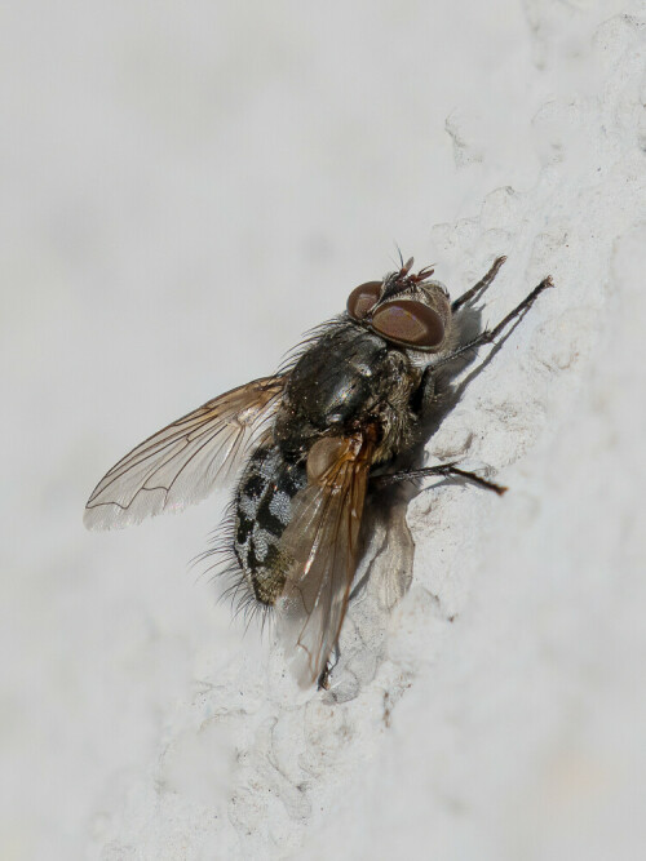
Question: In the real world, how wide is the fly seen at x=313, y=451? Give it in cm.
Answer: My estimate is 0.5 cm.

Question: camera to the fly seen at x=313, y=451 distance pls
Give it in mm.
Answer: Roughly 43 mm.

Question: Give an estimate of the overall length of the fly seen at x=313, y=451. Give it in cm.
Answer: My estimate is 1.1 cm.

